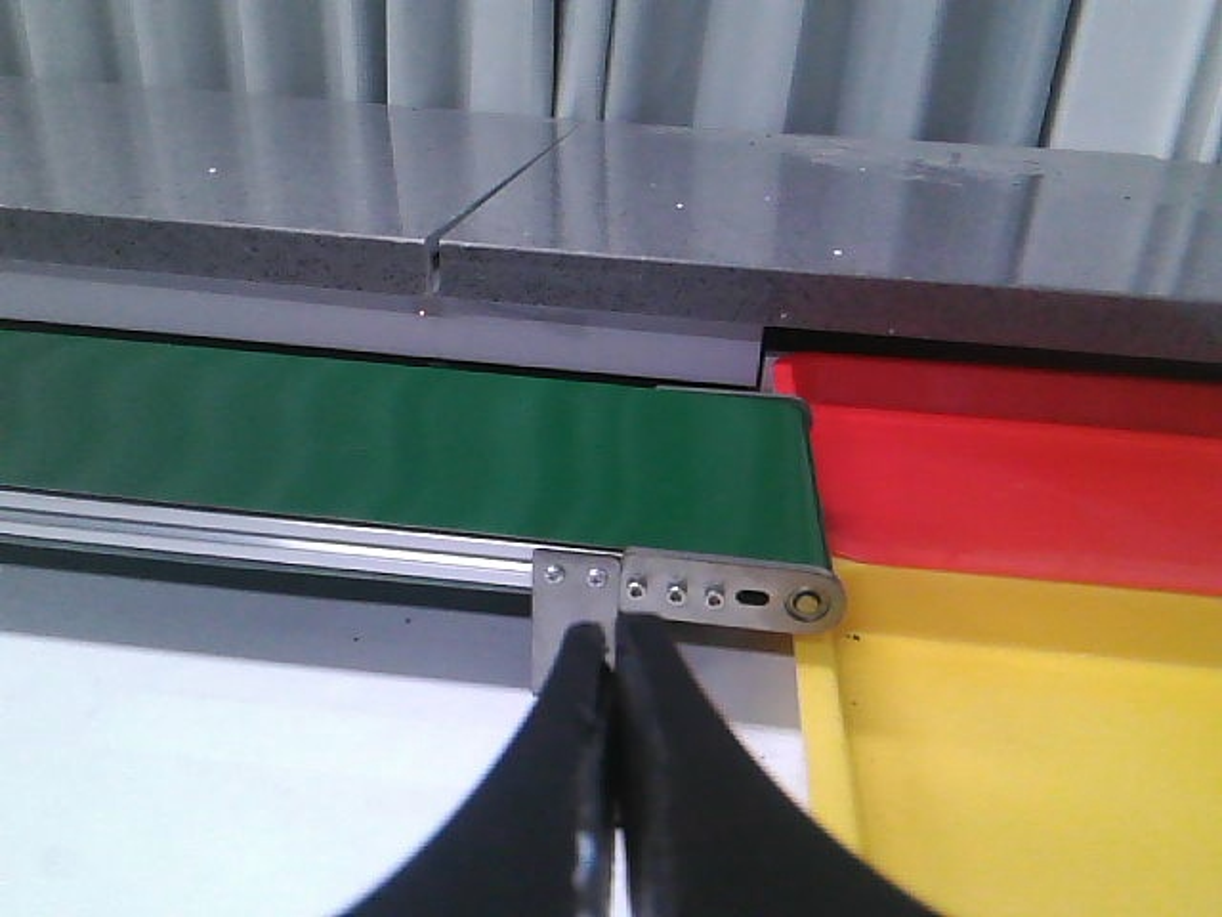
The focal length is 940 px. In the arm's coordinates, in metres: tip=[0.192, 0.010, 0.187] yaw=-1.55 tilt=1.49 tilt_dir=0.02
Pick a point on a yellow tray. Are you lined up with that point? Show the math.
Yellow tray: at (1016, 734)
Spot straight below the gripper: below the picture
Offset right in the picture ≈ 0.153 m
Offset up in the picture ≈ 0.186 m
Picture right, in the arm's axes = (cos(yaw), sin(yaw)) = (cos(-1.55), sin(-1.55)) = (0.021, -1.000)
Picture up, in the arm's axes = (-sin(yaw), cos(yaw)) = (1.000, 0.021)
Move = offset right × picture right + offset up × picture up = 0.153 × (0.021, -1.000) + 0.186 × (1.000, 0.021) = (0.189, -0.149) m
Goal = tip + move = (0.192, 0.010) + (0.189, -0.149) = (0.381, -0.139) m
Distance to move = √(0.189² + (-0.149)²) = 0.241 m
Lined up (within 0.02 m)? 0.241 ≥ 0.02, so no
